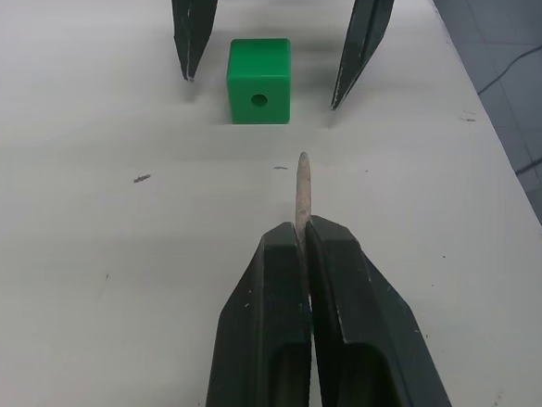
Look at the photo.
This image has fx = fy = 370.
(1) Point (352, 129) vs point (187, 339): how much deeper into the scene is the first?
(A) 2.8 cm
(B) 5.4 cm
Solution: B
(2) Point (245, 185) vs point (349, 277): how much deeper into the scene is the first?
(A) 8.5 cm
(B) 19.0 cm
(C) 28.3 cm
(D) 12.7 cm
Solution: A
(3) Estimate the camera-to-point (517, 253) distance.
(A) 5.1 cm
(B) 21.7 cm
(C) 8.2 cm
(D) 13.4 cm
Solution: D
